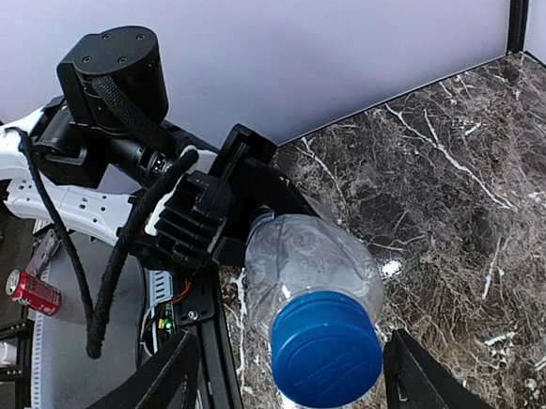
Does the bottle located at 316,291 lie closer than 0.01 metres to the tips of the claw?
no

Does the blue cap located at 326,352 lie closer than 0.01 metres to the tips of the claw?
no

